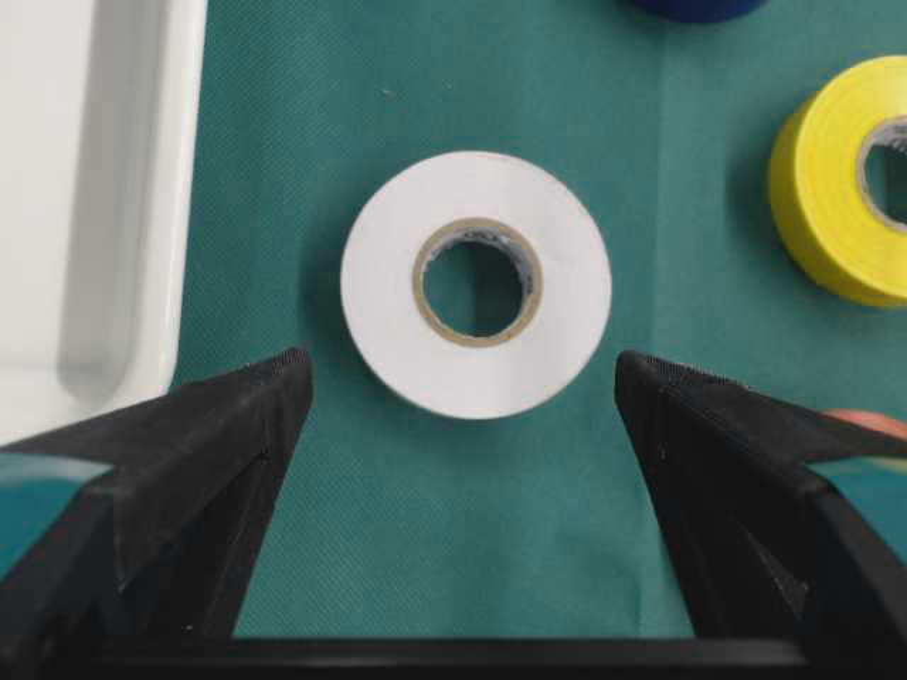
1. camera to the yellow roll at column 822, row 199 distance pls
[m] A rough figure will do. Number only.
0.27
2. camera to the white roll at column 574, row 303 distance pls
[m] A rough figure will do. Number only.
0.25
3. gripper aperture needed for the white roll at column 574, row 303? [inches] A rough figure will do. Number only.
3
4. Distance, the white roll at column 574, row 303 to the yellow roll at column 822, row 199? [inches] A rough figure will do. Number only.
3
